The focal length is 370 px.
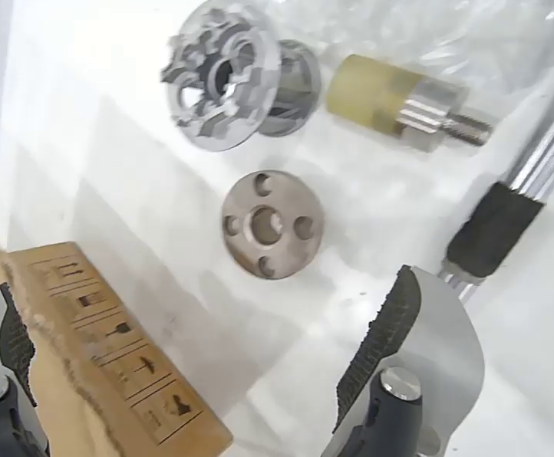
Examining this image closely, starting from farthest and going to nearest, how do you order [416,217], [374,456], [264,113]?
[416,217] > [264,113] > [374,456]

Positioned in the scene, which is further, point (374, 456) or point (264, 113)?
point (264, 113)

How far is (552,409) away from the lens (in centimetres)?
15.4

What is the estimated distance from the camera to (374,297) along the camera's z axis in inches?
7.32

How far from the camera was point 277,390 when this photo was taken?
0.747 feet

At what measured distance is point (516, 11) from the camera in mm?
142

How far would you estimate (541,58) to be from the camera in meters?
0.141

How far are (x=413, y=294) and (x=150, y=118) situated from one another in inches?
8.31

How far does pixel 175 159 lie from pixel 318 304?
0.131 meters

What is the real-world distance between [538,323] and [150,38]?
0.843ft

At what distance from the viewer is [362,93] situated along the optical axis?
0.154 meters

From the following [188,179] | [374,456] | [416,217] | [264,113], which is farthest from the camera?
[188,179]

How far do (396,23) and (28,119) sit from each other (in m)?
0.340

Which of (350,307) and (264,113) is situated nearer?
(264,113)

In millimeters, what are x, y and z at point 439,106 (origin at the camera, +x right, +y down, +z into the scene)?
(56, -43, 143)

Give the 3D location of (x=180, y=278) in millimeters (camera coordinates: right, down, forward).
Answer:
(-72, 36, 256)

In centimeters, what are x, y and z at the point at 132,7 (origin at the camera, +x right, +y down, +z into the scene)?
(-9.6, -14.8, 23.5)

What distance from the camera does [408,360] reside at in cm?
8.6

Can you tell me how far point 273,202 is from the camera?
17.6cm

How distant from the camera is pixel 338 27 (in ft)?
0.557

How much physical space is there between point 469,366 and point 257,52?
0.400 feet

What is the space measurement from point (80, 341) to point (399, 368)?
9.54 inches

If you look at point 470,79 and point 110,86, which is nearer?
point 470,79
